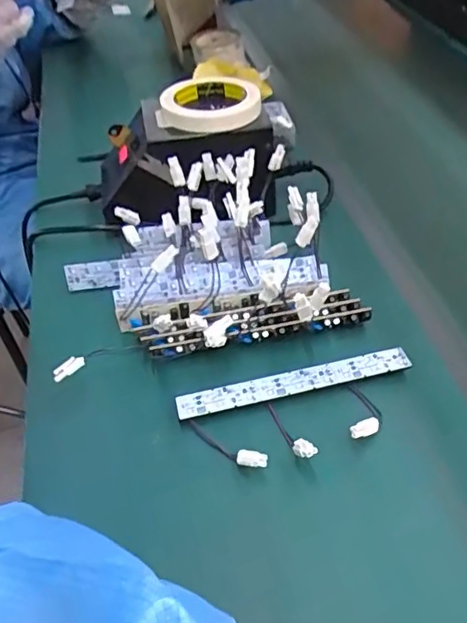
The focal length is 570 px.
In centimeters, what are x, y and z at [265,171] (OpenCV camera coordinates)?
(3.6, -14.4, 61.8)

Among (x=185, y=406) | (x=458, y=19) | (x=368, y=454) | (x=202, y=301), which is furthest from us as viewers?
(x=458, y=19)

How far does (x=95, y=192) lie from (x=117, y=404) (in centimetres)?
32.3

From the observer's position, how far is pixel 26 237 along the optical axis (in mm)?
674

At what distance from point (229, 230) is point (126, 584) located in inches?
16.19

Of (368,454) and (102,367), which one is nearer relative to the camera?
(368,454)

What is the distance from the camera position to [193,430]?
435 mm

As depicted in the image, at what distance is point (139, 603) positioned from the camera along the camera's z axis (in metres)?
0.222

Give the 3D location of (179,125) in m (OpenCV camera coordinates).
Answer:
(-0.052, -0.183, 0.607)

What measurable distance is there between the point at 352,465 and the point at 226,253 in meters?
0.256

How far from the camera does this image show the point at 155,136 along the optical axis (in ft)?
1.950

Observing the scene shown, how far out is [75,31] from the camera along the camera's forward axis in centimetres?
112.6

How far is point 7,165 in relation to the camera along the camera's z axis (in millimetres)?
1074

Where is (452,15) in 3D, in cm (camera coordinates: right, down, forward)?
(42.6, -56.3, 113.0)

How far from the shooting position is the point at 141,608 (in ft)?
0.713

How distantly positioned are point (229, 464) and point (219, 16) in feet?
2.745

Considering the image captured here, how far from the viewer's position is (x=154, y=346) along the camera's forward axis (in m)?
0.485

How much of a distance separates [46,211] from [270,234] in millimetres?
271

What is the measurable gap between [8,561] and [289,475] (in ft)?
0.635

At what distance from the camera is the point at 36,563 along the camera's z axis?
269mm

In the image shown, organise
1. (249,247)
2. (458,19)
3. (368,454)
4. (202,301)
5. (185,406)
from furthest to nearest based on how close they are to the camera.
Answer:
1. (458,19)
2. (249,247)
3. (202,301)
4. (185,406)
5. (368,454)

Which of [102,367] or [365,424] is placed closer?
[365,424]
